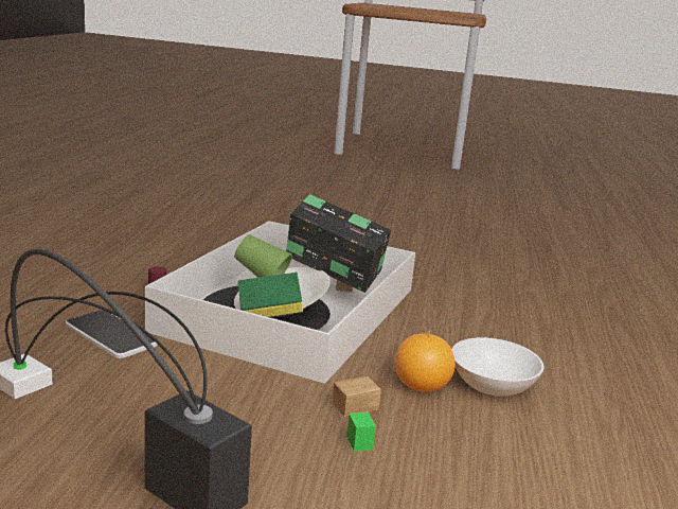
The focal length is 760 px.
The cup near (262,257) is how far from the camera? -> roughly 4.0 feet
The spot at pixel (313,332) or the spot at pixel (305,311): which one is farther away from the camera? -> the spot at pixel (305,311)
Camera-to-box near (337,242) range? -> roughly 4.0 feet
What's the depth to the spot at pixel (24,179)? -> roughly 6.2 feet
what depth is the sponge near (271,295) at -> roughly 3.8 feet
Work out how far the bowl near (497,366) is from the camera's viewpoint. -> roughly 3.7 feet
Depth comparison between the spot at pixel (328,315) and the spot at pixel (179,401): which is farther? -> the spot at pixel (328,315)
